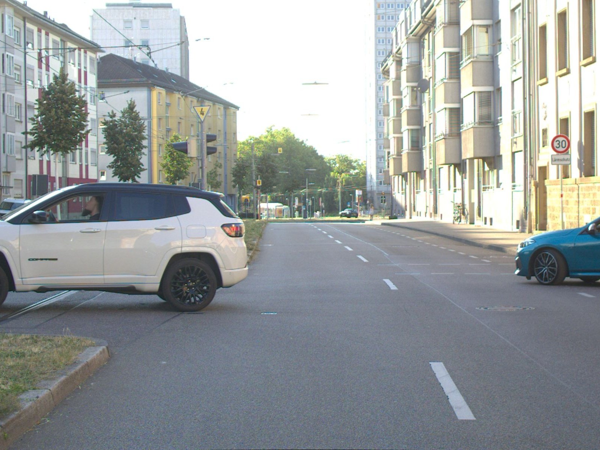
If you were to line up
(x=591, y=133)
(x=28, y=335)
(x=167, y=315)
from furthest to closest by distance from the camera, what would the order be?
(x=591, y=133), (x=167, y=315), (x=28, y=335)

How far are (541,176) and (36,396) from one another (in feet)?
125

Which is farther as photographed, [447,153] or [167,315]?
[447,153]

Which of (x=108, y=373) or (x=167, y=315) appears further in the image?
(x=167, y=315)

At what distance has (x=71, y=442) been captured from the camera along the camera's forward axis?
788cm

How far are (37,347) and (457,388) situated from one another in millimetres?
4111

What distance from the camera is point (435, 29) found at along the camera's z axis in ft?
258

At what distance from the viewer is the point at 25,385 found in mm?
9396

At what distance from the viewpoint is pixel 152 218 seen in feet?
54.2

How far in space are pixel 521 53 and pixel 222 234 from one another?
115 feet

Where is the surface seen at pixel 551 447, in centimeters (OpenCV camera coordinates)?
(157, 138, 802)

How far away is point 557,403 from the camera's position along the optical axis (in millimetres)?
9609

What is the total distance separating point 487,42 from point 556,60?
9160 mm

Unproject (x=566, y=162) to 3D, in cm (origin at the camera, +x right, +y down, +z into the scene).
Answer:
(813, -190, 3915)

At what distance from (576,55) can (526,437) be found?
1358 inches

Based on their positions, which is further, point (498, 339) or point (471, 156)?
point (471, 156)

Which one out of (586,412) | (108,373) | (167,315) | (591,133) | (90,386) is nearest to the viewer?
(586,412)

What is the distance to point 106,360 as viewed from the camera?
11.1 meters

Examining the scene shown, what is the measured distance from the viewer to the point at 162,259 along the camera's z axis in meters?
16.4

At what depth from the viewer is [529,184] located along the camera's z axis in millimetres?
48553

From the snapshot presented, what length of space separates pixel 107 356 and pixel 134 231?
5265 millimetres

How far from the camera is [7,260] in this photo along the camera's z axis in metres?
16.2

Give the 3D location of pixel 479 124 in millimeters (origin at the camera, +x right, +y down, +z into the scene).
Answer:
(7638, -4273, 54785)
